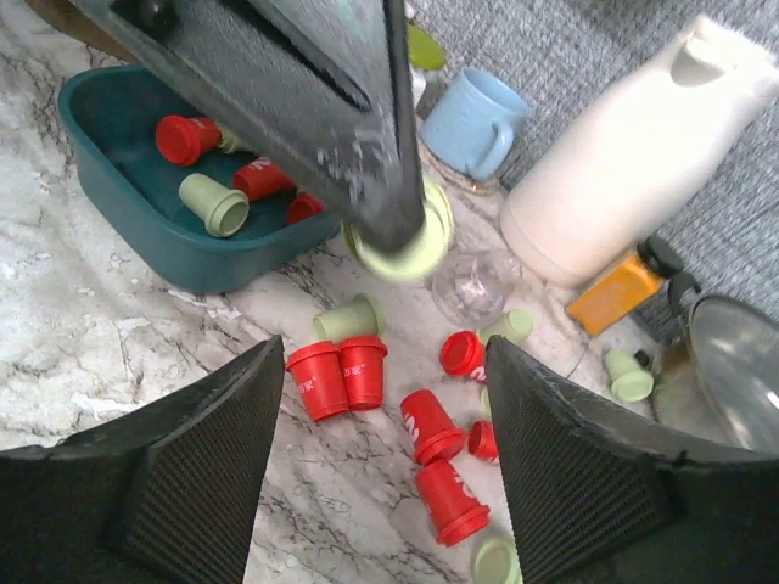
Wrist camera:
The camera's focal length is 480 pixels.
Taking the camera as the origin, where is the red pod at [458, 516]? Express it as x, y, z in centimetres along x right, y down, z forward.
(3.7, 12.4, 26.7)
quick one: x, y, z of the orange bottle from the camera in centimetres? axes x right, y down, z forward.
(21.7, -1.4, 42.2)
